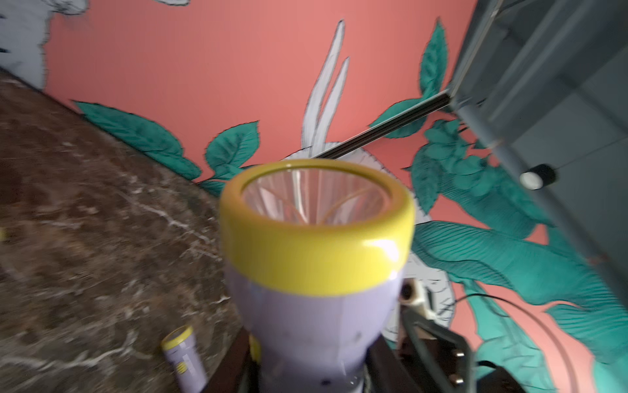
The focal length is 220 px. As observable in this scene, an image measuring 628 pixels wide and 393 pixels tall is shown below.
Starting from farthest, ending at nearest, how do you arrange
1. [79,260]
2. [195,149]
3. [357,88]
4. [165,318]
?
[357,88] > [195,149] > [165,318] > [79,260]

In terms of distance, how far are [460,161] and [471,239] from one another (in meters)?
0.258

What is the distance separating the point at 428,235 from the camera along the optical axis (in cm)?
72.0

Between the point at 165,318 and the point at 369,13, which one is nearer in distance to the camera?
the point at 165,318

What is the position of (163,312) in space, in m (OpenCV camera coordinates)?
(-0.266, 0.210, 0.405)

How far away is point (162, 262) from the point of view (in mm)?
449

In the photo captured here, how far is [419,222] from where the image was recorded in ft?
2.427

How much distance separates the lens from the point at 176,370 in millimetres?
63

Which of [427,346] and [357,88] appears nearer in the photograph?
[427,346]

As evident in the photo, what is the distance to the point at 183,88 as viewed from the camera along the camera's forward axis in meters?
0.478

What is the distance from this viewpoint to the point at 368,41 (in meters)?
0.567

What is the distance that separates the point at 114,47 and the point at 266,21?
27.0cm

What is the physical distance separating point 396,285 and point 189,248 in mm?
585

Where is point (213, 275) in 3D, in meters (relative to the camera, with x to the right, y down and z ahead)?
(-0.256, 0.214, 0.590)

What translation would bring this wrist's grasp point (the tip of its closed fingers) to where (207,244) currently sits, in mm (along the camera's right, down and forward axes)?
(-286, 92, 528)

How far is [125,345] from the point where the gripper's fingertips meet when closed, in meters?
0.389

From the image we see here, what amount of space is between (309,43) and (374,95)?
0.310 m

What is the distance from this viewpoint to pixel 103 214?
1.218 feet

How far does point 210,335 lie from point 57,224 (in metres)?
0.380

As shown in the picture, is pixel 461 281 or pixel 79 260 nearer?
pixel 79 260

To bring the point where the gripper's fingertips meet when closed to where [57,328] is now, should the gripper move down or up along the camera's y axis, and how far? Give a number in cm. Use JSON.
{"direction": "down", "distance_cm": 10.4}

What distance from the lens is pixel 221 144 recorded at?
0.649 metres

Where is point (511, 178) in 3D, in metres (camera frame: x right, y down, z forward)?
(0.666, -0.037, 0.721)

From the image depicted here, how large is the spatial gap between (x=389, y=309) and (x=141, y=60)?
1.777 ft

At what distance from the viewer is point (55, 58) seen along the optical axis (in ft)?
1.159

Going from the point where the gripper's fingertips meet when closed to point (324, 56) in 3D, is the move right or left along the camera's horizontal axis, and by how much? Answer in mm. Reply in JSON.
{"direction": "right", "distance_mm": 41}

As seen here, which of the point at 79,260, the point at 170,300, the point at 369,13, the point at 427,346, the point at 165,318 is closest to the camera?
the point at 427,346
